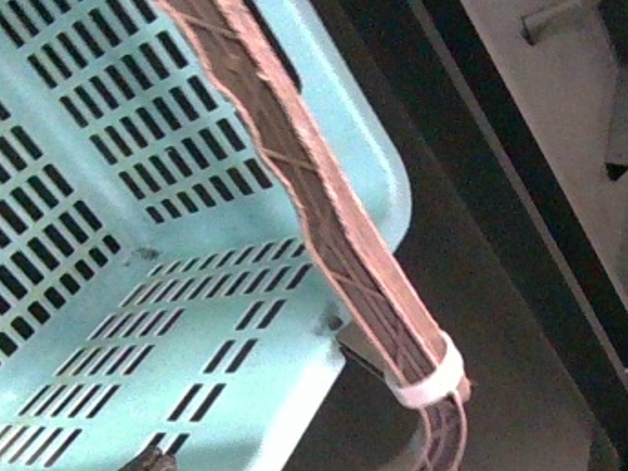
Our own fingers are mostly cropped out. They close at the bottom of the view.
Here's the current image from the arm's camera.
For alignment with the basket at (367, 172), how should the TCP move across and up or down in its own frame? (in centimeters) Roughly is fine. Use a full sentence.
It's 3 cm to the left and 7 cm down in the gripper's frame.
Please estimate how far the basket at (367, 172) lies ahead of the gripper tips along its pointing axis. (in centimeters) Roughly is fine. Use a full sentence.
The basket at (367, 172) lies ahead of the gripper tips, along the gripper axis, by 31 cm.
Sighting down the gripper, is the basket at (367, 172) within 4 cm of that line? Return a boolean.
false
